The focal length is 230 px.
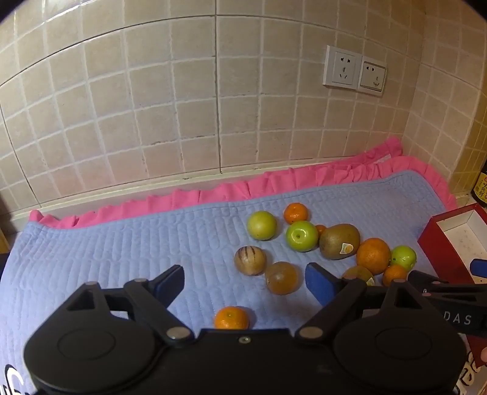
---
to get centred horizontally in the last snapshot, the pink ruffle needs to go left.
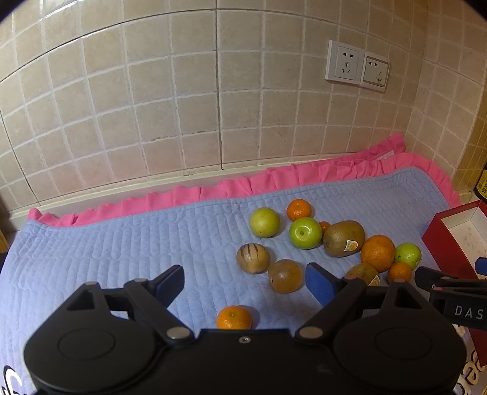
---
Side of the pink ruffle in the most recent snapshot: right.
